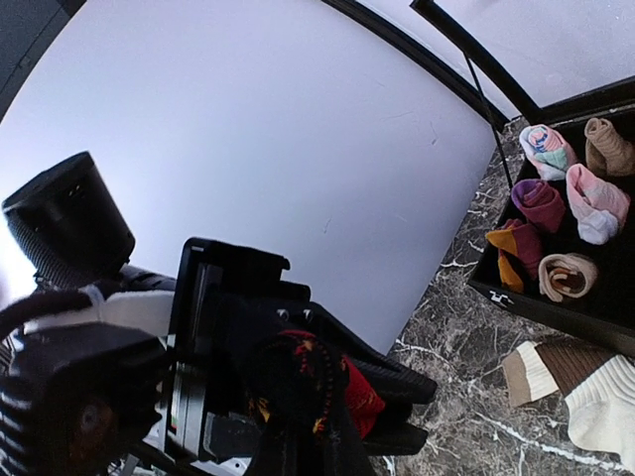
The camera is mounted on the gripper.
The depth of the point at (373, 361) is 12.9 cm.
distance from the point at (288, 100) to the point at (198, 108) is roughly 16.9 cm
The image puts the point at (568, 382) at a depth of 23.5 cm.
Between the point at (568, 382) and the point at (316, 233), the distance is 47.2 cm.
Along the camera's viewing axis, the point at (570, 72) is 41.3 cm out.
